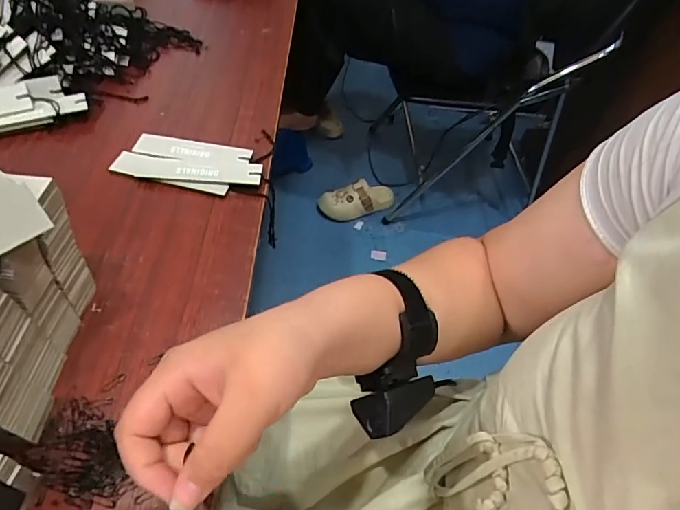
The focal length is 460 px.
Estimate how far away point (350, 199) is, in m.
1.423
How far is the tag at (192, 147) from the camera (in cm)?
51.4
